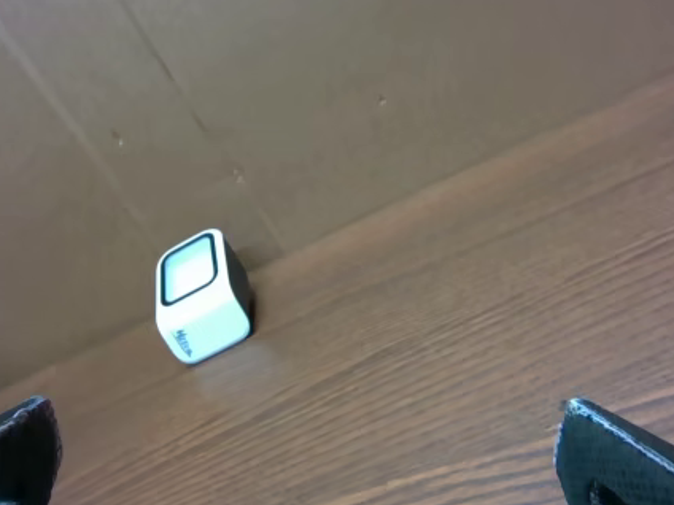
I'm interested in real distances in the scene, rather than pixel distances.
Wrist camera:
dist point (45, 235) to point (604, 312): 25.5 inches
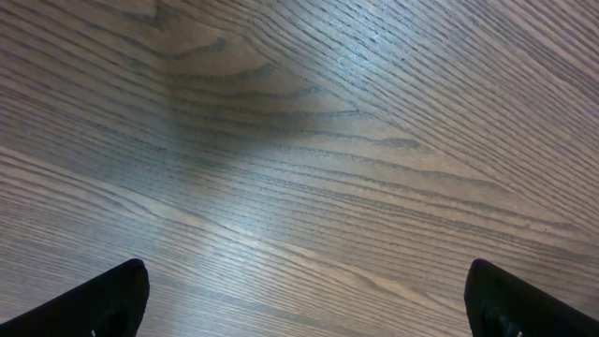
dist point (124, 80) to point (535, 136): 11.3 inches
